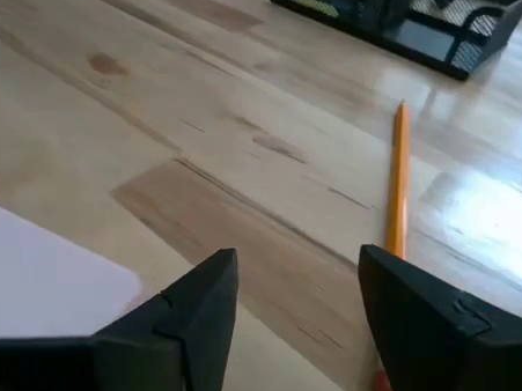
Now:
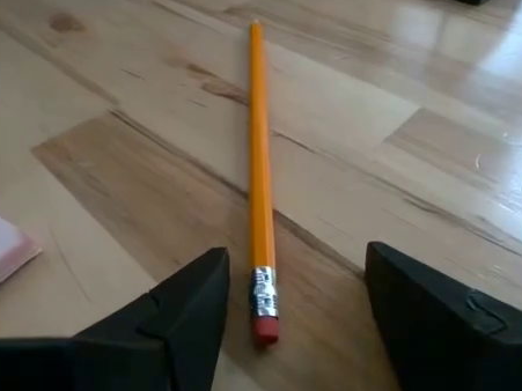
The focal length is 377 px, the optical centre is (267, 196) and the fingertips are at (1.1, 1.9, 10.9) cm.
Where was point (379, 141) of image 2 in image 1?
[415, 200]
